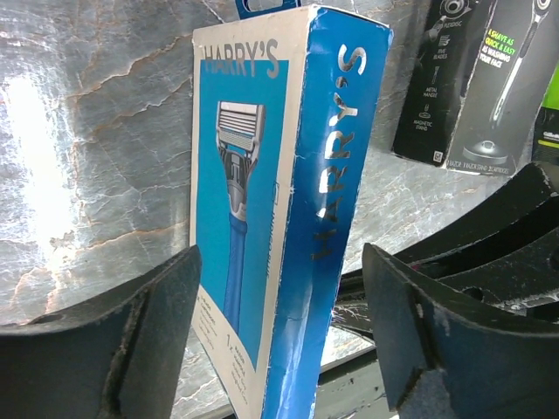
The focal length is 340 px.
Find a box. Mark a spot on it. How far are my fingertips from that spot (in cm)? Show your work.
Where the fingertips would meet: pixel (280, 253), depth ≈ 14.9 cm
Box: pixel (487, 57), depth ≈ 23.0 cm
Forward = object depth − fingertip depth = 23.0 − 14.9 = 8.1 cm
Right of the fingertips ≈ 14.0 cm
Down from the fingertips ≈ -12.3 cm
Straight-line distance = √(forward² + right² + down²) = √(8.1² + 14.0² + (-12.3)²) = 20.3 cm
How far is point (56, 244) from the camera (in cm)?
19.6
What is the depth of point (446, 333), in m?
0.072
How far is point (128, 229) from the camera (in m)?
0.212
